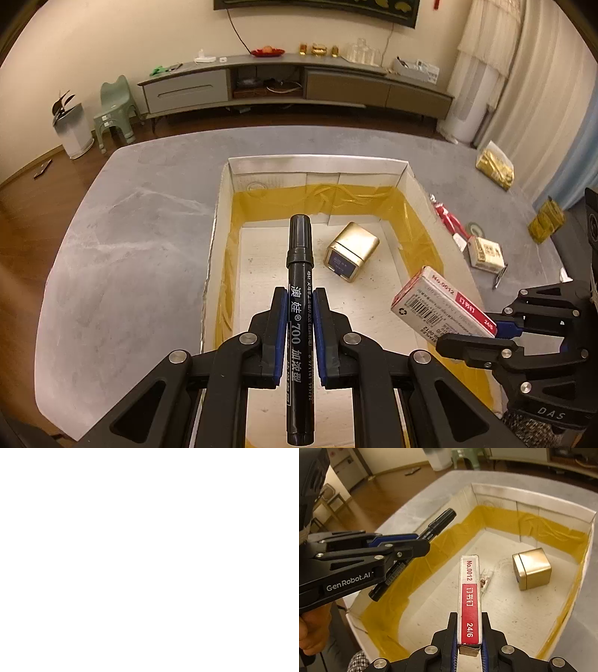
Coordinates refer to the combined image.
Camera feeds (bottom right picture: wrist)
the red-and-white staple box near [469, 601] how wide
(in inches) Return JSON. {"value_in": 0.5}
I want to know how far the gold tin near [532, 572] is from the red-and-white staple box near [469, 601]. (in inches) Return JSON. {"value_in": 6.2}
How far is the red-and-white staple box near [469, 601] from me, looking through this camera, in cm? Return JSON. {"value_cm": 10.4}
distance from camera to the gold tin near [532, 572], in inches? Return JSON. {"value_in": 9.0}
